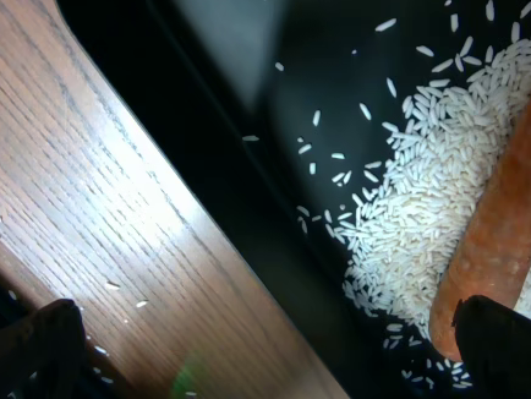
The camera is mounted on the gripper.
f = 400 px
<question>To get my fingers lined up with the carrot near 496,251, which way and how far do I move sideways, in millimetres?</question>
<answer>86 right</answer>
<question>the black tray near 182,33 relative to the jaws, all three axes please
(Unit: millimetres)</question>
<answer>30 left, 56 up, 85 forward</answer>
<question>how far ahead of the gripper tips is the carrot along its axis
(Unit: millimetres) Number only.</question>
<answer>49</answer>
